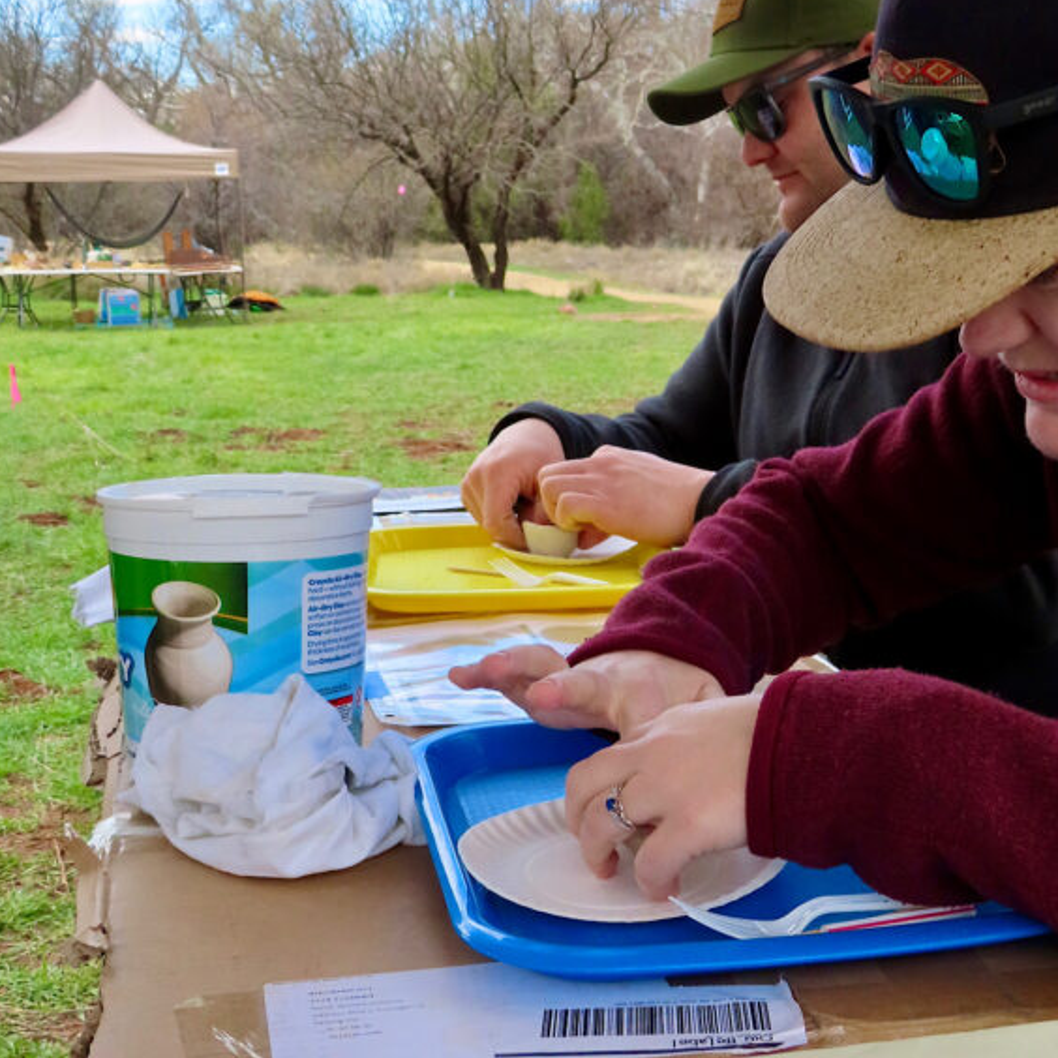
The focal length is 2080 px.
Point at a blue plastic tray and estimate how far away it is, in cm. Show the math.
Pixel: (653, 944)
Endpoints: (423, 818), (1045, 927)
Apparent span = sqrt((1045 - 423)^2 + (927 - 818)^2) = 631 px
Real span: about 30.3 cm
Depth = focal length * real span / apparent span = 2080 * 30.3 / 631 = 99.9 cm
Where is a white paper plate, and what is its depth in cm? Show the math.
Pixel: (567, 880)
Endpoints: (460, 854), (764, 884)
Apparent span = sqrt((764 - 460)^2 + (884 - 854)^2) = 305 px
Real span: about 15.1 cm
Depth = focal length * real span / apparent span = 2080 * 15.1 / 305 = 103.0 cm
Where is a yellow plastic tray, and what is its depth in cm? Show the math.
Pixel: (447, 589)
Endpoints: (370, 569), (638, 582)
Apparent span = sqrt((638 - 370)^2 + (582 - 569)^2) = 268 px
Real span: about 22.2 cm
Depth = focal length * real span / apparent span = 2080 * 22.2 / 268 = 172.3 cm
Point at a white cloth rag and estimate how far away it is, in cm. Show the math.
Pixel: (276, 785)
Endpoints: (137, 762), (417, 811)
Apparent span = sqrt((417 - 137)^2 + (811 - 762)^2) = 284 px
Real span: about 14.8 cm
Depth = focal length * real span / apparent span = 2080 * 14.8 / 284 = 108.4 cm
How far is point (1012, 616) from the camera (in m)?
1.722
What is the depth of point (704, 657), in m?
1.204
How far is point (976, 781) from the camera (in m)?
0.942
